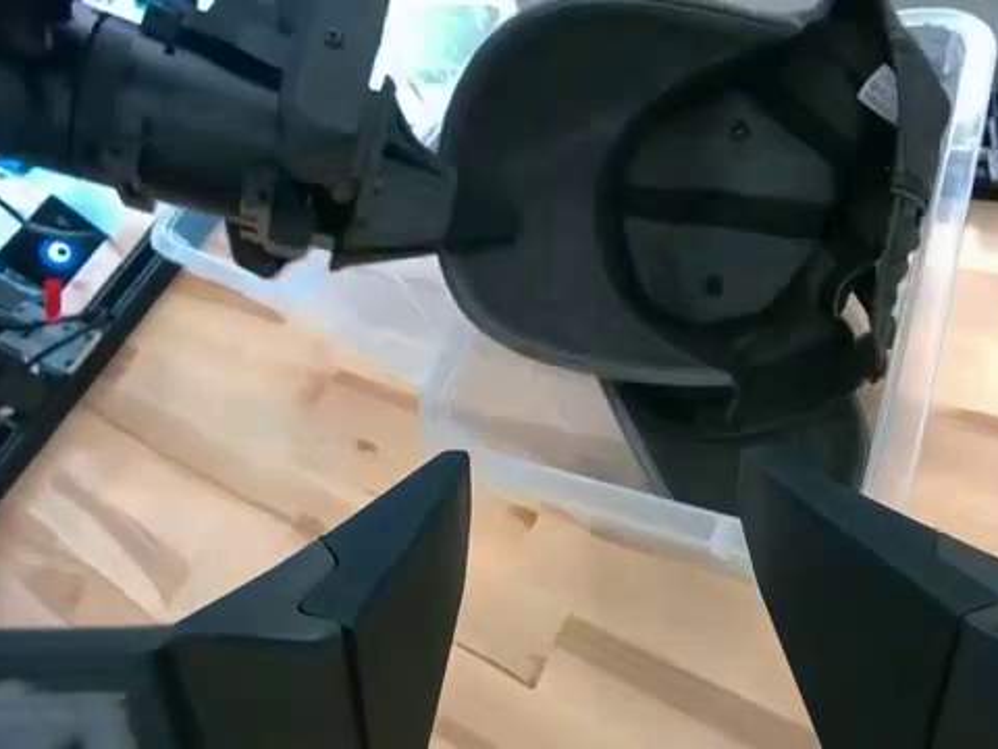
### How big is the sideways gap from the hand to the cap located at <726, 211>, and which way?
right: 67 millimeters

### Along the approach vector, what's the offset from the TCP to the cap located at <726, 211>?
220 millimeters

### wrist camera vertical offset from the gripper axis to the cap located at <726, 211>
up: 18 millimeters

